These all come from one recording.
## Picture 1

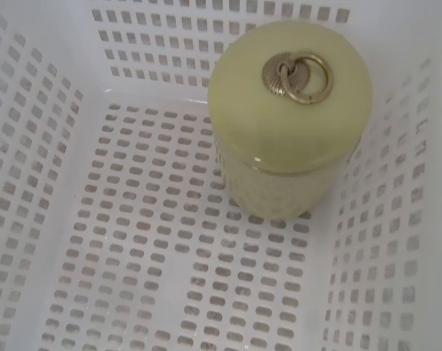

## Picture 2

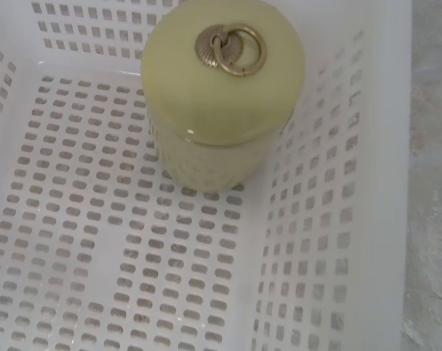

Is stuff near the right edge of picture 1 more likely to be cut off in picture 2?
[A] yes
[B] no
B

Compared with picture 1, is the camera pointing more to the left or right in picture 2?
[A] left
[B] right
B

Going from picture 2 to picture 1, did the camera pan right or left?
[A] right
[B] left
B

